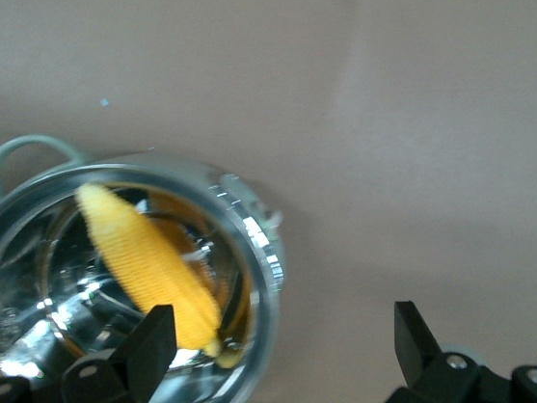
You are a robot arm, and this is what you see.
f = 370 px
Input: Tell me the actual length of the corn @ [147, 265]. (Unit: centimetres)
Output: 17.7
